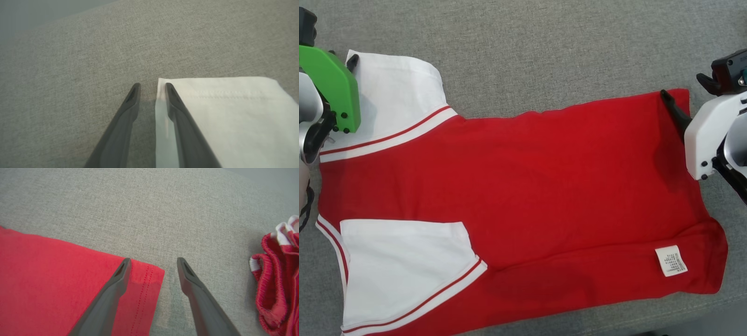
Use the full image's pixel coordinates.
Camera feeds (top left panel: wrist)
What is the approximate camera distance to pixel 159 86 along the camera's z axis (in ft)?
0.344

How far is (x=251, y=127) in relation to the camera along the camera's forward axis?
93 millimetres

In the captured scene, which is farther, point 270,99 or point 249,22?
point 249,22

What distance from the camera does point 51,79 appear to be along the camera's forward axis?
0.373ft

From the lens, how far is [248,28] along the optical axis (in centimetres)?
12.3

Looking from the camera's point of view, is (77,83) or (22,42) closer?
(77,83)

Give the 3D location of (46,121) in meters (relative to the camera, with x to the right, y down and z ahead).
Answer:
(-0.094, 0.038, 0.101)

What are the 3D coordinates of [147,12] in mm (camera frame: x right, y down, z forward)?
(-3, -84, 141)

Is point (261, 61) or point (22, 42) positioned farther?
point (22, 42)

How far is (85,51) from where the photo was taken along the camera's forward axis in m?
0.123

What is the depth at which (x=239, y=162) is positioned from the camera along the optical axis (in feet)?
0.280

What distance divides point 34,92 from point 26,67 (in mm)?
36

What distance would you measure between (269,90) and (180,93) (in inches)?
3.34

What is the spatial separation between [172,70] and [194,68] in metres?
0.021

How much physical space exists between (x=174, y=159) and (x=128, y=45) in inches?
4.45

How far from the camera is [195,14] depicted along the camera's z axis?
0.135m

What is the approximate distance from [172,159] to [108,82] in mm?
86

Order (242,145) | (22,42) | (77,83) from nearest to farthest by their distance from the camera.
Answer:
(242,145)
(77,83)
(22,42)

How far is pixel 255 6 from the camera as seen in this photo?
13.5 centimetres

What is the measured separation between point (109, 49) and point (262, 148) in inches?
6.54

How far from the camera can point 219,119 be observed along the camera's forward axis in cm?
9.7

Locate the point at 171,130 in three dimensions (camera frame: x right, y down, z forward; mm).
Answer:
(19, 41, 93)

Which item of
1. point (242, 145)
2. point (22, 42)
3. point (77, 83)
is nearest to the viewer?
point (242, 145)
